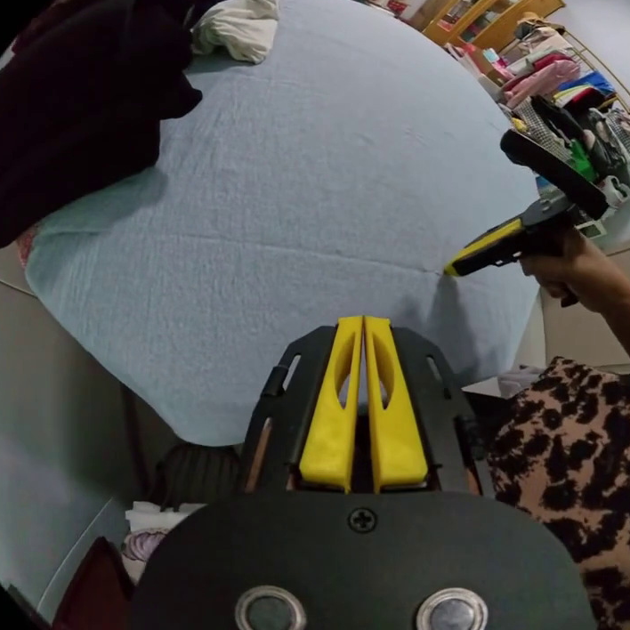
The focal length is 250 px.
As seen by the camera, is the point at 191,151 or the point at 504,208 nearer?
the point at 191,151

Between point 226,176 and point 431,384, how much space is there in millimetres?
285

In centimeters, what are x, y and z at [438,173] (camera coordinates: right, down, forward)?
(19.3, -23.7, 34.2)

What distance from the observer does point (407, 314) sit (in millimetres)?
283

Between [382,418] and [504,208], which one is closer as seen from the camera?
[382,418]

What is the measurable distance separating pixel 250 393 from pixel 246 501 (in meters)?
0.184

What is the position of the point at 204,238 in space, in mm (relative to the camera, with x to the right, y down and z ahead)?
(-112, -76, 236)

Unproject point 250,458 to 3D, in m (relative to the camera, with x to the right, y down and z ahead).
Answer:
(-0.020, 0.041, 0.066)

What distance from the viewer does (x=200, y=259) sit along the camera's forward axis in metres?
0.232

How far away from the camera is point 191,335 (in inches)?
8.66

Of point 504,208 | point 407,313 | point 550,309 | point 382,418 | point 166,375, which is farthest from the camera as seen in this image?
point 550,309

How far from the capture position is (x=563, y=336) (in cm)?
145.3

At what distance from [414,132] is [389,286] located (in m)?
0.306

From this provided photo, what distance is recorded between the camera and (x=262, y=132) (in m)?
0.269

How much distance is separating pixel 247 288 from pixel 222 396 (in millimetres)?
103

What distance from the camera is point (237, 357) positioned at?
0.228 meters

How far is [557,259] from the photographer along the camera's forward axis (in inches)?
6.51

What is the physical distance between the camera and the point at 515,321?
14.03 inches

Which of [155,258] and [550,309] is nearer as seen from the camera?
[155,258]

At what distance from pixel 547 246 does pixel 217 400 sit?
1.159 feet

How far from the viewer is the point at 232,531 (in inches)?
1.71

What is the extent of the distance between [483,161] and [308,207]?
0.449 metres

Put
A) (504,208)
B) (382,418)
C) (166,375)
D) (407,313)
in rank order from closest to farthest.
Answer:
(382,418)
(166,375)
(407,313)
(504,208)
